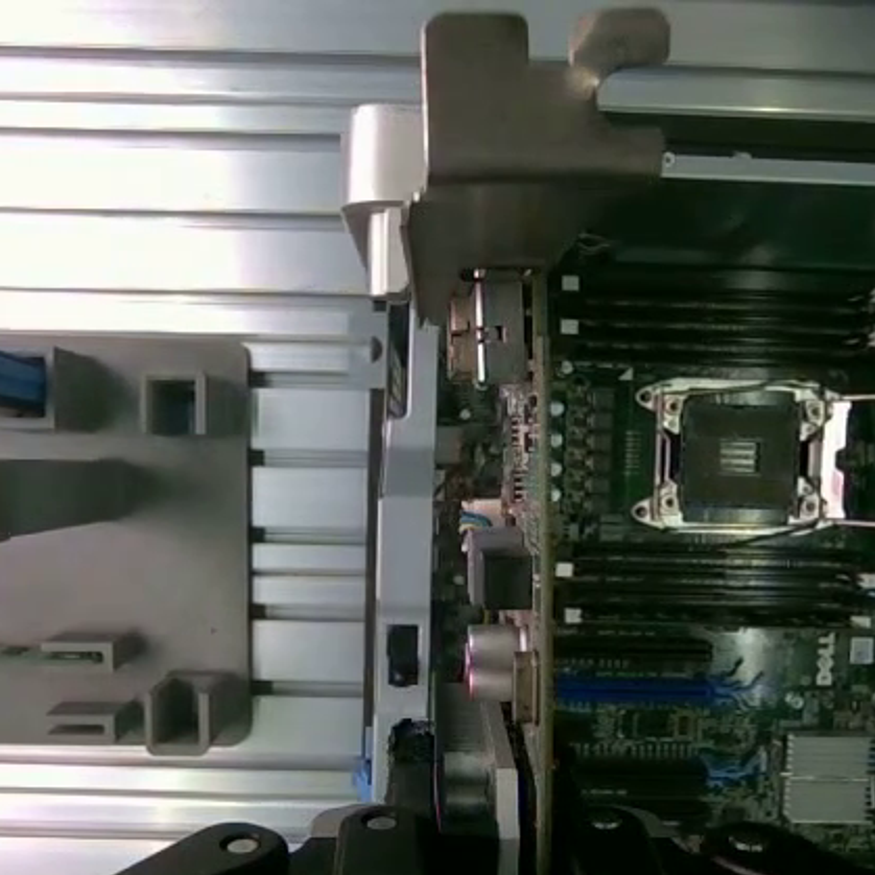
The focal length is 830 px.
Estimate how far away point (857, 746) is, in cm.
40.4
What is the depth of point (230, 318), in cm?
41.8
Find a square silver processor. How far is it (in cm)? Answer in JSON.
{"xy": [828, 767], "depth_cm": 40.5}
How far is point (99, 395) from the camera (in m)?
0.415
